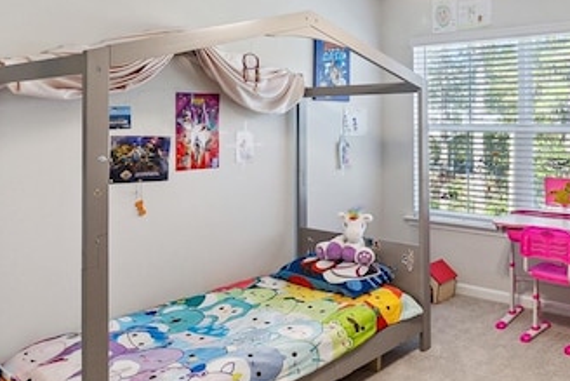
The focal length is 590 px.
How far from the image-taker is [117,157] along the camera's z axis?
325cm

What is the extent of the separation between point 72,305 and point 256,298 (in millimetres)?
971

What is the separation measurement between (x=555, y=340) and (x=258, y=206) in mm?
2114

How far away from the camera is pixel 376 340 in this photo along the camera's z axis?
324cm

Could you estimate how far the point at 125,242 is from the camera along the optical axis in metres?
3.29

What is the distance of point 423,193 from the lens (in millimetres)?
3586

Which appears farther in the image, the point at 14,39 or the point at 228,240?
the point at 228,240

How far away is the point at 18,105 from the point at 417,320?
2.45m

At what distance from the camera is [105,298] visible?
6.70 ft

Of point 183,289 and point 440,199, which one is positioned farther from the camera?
point 440,199

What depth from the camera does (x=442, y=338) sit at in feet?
12.4

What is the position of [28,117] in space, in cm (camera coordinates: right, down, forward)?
(-118, -34, 290)

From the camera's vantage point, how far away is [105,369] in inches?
81.3

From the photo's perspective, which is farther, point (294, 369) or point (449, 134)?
point (449, 134)

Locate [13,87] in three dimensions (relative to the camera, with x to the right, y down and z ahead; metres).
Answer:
(-1.14, -0.44, 2.65)

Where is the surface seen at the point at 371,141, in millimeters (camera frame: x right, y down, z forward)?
(723, -405, 4896)

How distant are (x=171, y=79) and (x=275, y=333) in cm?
156

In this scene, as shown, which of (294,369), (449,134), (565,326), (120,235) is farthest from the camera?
(449,134)

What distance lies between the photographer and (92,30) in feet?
10.2

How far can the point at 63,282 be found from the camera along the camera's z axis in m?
3.06

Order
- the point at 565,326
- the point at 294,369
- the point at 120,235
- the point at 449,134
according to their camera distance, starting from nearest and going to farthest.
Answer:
the point at 294,369
the point at 120,235
the point at 565,326
the point at 449,134

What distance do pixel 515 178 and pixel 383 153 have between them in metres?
1.15

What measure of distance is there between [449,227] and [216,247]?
77.8 inches
